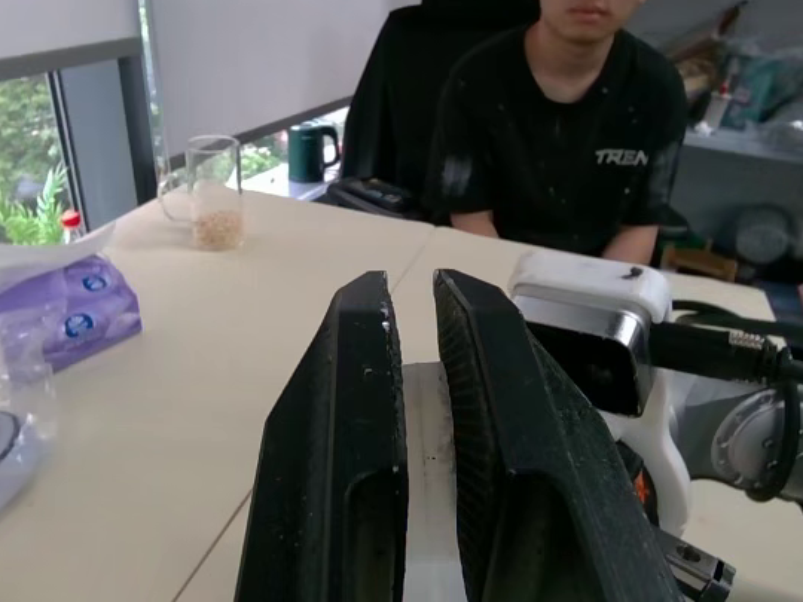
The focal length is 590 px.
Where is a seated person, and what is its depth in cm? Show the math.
Pixel: (579, 127)
Edge pixels: (480, 45), (682, 82)
Size in the image = √((682 - 480)² + (82 - 45)²) = 205 px
True size ≈ 33.3 cm
Depth = focal length × true size / size in the image = 590 × 33.3 / 205 = 95.8 cm
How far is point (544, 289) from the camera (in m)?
0.181
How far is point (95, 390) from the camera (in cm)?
46.2
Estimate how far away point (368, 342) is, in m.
0.074
